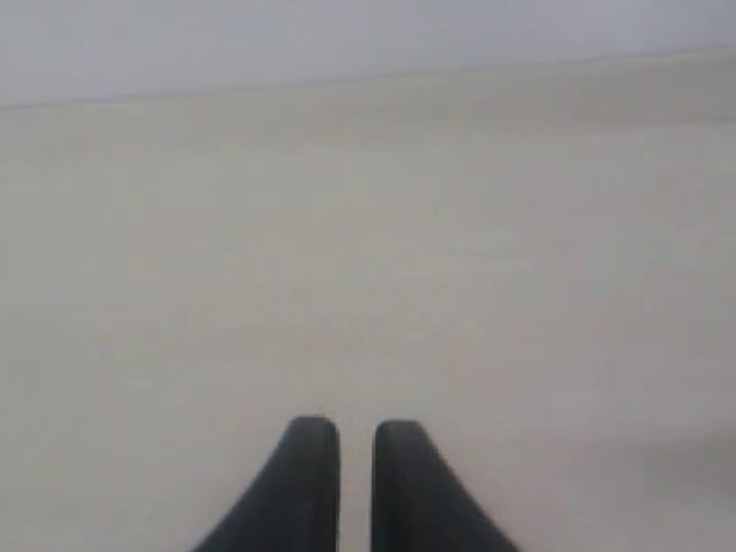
Question: Between the spot at pixel (423,535) and the spot at pixel (293,59), how much farther out is the latter?
A. 60.0 centimeters
B. 129.6 centimeters
C. 88.2 centimeters
Answer: A. 60.0 centimeters

Question: Between the spot at pixel (636,224) and the spot at pixel (59,57), how much farther out is the latter?
A. 36.9 centimeters
B. 22.6 centimeters
C. 60.4 centimeters
D. 98.8 centimeters
Answer: B. 22.6 centimeters

Question: Between the spot at pixel (73,298) and the spot at pixel (678,61), how much farther out is the latter?
A. 15.2 centimeters
B. 7.5 centimeters
Answer: A. 15.2 centimeters

Question: distance camera the spot at pixel (420,145)
A. 59.2 centimeters
B. 28.9 centimeters
C. 121.3 centimeters
D. 14.1 centimeters
Answer: A. 59.2 centimeters

Question: Calculate the distance from the spot at pixel (293,59) to the spot at pixel (636,224).
A. 63.6 centimeters
B. 31.5 centimeters
Answer: B. 31.5 centimeters

Question: Distance between the spot at pixel (423,535) and the spot at pixel (59,57) please
A. 19.6 centimeters
B. 36.7 centimeters
C. 10.5 centimeters
D. 68.7 centimeters
Answer: D. 68.7 centimeters

